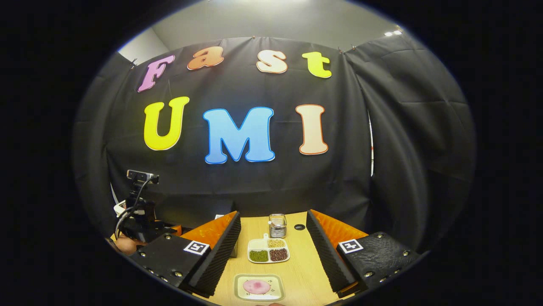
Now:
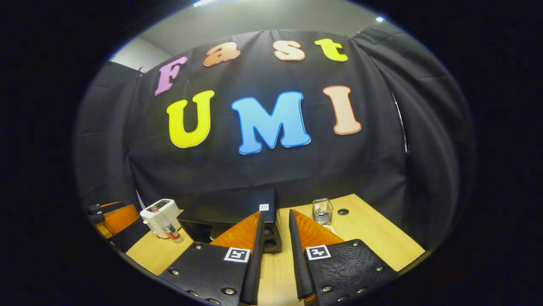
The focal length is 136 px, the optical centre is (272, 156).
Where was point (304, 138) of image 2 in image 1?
[268, 155]
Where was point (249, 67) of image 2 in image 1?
[228, 76]
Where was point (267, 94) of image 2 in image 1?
[239, 107]
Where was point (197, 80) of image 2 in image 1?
[177, 82]
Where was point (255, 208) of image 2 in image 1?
[214, 215]
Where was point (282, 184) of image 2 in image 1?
[242, 195]
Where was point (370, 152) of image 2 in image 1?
[334, 172]
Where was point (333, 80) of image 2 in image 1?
[309, 98]
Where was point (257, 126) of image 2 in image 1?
[224, 139]
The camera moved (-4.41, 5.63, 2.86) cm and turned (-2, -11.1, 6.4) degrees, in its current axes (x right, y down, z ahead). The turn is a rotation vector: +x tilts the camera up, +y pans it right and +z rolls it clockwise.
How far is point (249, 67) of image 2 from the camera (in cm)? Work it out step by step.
Match in image 1: (228, 76)
Lens distortion: too large to triangulate
Depth ≈ 54.5 cm
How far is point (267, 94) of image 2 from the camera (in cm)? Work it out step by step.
Match in image 1: (239, 107)
Lens distortion: too large to triangulate
Depth ≈ 57.0 cm
